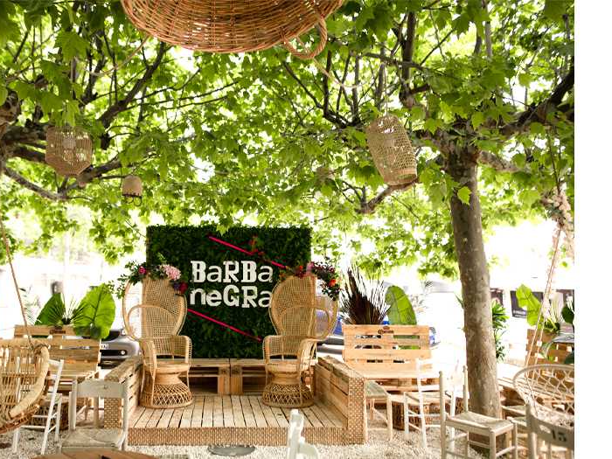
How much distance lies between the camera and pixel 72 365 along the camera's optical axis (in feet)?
18.1

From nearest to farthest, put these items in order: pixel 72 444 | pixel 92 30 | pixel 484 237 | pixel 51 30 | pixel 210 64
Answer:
pixel 92 30 → pixel 72 444 → pixel 210 64 → pixel 51 30 → pixel 484 237

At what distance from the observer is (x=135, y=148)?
13.2 ft

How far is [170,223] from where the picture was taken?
7.23 metres

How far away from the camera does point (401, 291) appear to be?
25.2ft

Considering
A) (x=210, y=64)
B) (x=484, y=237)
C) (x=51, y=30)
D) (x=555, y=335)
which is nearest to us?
(x=210, y=64)

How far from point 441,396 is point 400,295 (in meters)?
3.50

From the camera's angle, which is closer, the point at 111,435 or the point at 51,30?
the point at 111,435

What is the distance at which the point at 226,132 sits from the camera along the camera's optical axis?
14.2ft

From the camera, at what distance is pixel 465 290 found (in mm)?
4852

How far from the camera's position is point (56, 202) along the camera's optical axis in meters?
7.88

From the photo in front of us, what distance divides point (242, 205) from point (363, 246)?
10.5ft

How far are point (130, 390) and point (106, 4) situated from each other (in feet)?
11.1

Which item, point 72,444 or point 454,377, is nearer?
point 72,444

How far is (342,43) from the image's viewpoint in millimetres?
3292

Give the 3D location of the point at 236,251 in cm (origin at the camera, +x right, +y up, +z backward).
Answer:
(-104, -33, -721)

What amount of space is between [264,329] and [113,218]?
2.92 meters

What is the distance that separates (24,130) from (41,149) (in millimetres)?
1036

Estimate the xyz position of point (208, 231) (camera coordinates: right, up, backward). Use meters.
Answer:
(-1.46, -0.03, -7.17)

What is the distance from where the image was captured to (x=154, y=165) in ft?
18.6

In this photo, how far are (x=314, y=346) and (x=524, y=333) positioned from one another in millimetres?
11109

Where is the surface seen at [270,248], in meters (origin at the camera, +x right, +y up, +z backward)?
(-0.53, -0.29, -7.27)

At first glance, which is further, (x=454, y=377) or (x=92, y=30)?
(x=454, y=377)
